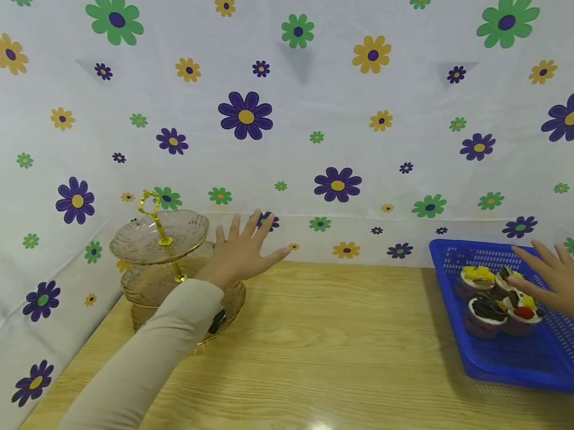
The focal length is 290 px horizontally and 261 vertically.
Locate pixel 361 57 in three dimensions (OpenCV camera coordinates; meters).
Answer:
(0.117, -0.273, 0.452)

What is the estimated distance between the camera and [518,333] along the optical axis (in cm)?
54.3

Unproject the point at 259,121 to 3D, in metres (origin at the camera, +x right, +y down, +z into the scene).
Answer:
(-0.050, -0.189, 0.541)

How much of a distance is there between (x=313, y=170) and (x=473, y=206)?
0.361 m

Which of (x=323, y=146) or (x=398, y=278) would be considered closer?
(x=323, y=146)

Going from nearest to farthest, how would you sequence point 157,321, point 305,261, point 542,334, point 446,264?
point 157,321, point 542,334, point 446,264, point 305,261

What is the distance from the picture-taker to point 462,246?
27.14 inches

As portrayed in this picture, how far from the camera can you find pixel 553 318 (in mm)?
553

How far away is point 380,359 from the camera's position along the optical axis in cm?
54.5

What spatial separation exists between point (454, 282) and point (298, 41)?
0.633 m

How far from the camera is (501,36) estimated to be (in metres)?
0.425

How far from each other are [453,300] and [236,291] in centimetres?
45.3

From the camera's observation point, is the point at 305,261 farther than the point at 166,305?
Yes

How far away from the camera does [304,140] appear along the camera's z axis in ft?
1.822

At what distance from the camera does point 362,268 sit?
2.475 feet

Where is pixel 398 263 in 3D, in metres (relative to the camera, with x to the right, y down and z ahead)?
(0.291, 0.141, 0.749)

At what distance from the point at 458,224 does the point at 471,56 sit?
0.378 metres

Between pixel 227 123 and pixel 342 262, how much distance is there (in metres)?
0.468

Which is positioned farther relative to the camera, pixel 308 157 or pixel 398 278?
pixel 398 278

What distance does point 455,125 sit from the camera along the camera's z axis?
1.690 ft

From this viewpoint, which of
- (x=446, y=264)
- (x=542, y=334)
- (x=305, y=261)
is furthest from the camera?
(x=305, y=261)

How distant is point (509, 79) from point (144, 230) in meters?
0.690

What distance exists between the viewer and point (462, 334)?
1.557 feet
